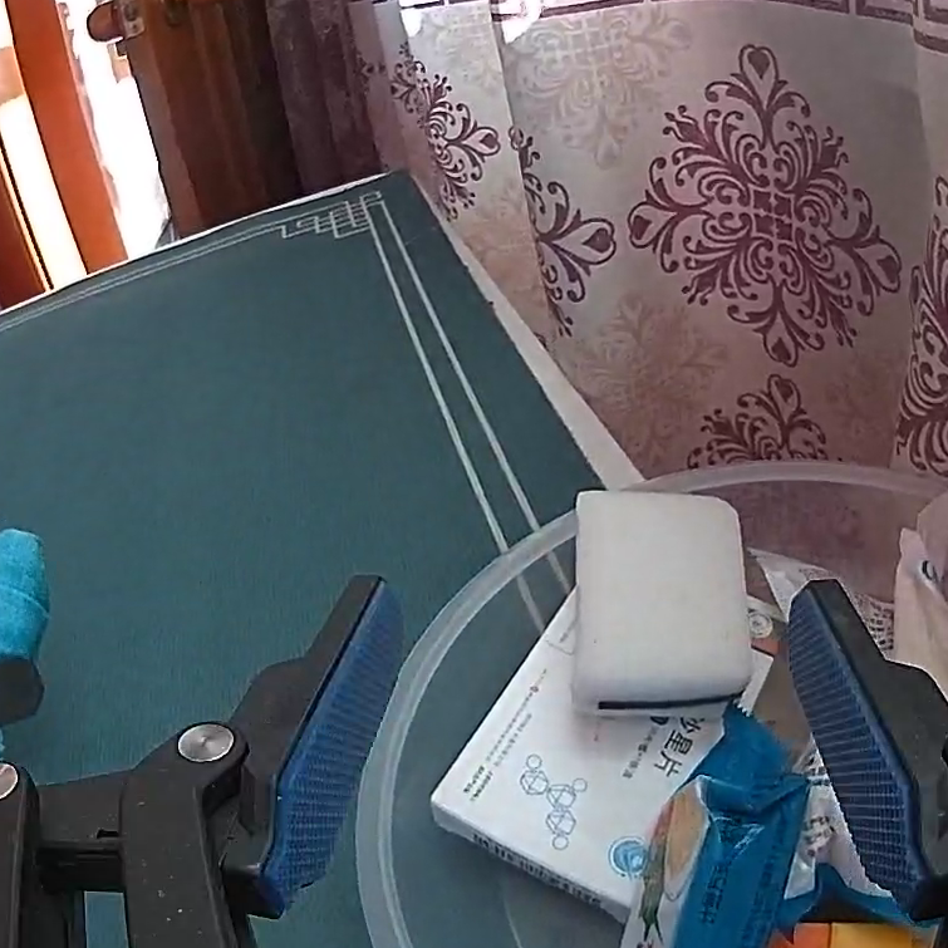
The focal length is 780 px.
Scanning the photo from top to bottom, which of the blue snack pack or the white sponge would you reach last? the blue snack pack
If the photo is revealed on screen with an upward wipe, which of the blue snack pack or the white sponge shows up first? the blue snack pack
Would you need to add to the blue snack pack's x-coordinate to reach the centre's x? no
